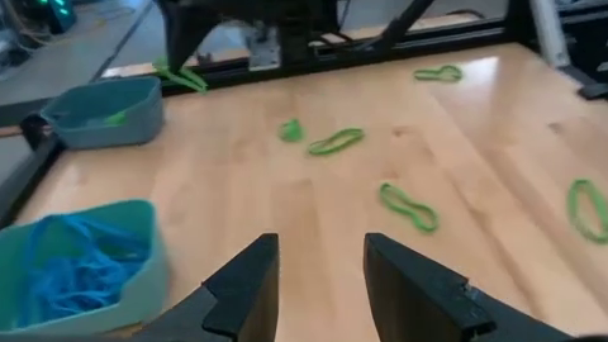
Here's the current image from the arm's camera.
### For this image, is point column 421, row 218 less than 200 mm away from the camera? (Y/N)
N

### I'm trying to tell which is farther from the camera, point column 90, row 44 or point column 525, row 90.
point column 90, row 44

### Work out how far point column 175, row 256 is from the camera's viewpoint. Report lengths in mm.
about 387 mm

